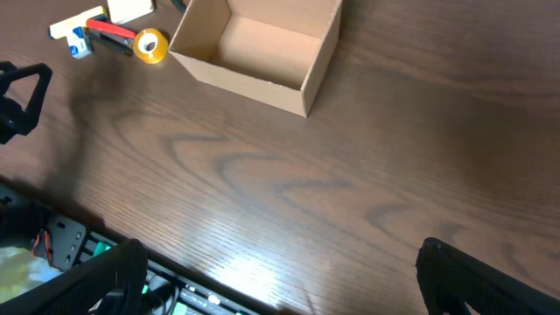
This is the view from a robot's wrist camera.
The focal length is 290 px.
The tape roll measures 0.06 m across.
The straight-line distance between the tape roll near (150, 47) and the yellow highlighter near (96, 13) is 0.13 m.
